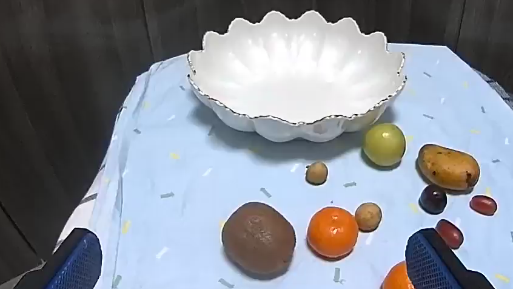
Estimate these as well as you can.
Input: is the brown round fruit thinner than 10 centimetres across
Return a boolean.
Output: True
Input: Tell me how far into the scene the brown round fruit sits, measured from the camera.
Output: 28 centimetres.
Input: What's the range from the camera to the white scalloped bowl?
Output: 55 centimetres.
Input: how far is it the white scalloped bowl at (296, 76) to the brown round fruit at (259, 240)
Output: 32 centimetres.
